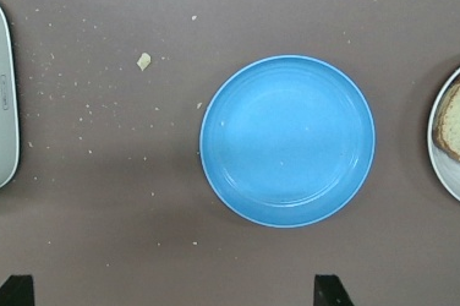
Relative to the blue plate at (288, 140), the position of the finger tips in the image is lower.
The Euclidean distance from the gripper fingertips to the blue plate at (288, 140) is 0.403 m.
